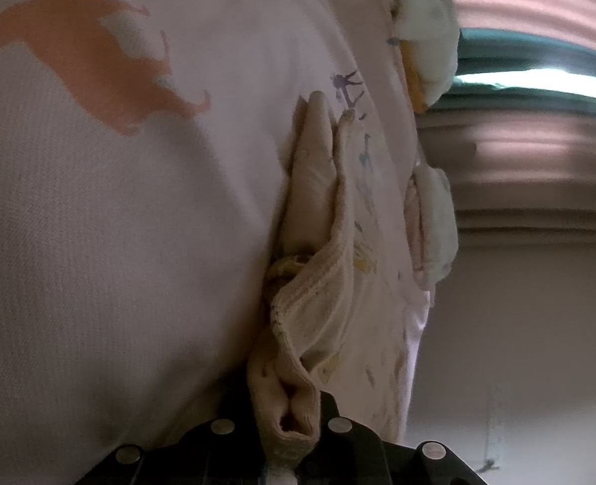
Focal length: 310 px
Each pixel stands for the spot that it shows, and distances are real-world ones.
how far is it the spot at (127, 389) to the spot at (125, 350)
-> 1.1 cm
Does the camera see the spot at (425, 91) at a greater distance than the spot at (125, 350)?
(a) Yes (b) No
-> a
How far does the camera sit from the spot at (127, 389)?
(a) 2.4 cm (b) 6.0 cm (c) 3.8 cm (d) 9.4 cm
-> b
